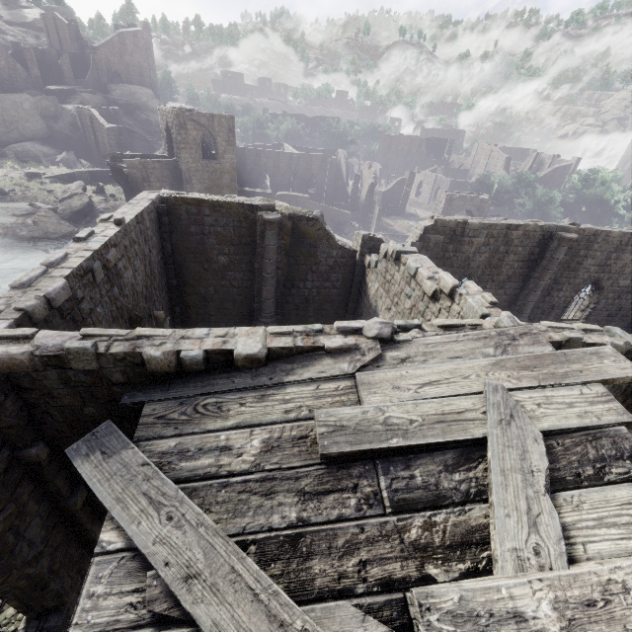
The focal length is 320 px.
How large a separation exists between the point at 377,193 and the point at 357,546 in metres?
45.1

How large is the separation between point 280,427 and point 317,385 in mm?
900

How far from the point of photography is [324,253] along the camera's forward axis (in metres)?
15.0

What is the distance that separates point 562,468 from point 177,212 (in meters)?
13.9

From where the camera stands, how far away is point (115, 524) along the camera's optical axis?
3.90m

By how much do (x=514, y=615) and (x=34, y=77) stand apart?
7660cm

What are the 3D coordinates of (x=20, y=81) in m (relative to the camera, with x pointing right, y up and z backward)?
(-45.51, 36.09, -48.62)

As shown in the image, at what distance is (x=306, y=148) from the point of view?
56062 millimetres

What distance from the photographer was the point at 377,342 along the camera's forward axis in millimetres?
5695

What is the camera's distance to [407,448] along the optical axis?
14.1ft

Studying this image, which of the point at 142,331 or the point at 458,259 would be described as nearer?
the point at 142,331

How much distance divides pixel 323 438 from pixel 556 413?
132 inches

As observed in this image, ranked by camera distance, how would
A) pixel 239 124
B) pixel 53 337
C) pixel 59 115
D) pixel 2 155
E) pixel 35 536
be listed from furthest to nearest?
pixel 239 124 > pixel 59 115 > pixel 2 155 > pixel 35 536 > pixel 53 337

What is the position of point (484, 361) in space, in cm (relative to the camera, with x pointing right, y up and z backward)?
(283, -77, -531)

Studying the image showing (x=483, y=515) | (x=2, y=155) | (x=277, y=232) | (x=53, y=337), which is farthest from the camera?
(x=2, y=155)

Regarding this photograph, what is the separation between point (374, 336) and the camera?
5.71 m

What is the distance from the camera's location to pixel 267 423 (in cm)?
477

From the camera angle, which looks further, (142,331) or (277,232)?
(277,232)

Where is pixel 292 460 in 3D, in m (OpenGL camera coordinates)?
(-0.32, -1.98, -4.33)

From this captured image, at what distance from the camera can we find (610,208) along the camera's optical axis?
2115 inches

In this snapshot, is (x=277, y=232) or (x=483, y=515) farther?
(x=277, y=232)

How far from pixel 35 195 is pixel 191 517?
41499 millimetres

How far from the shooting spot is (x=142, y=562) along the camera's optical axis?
360 cm
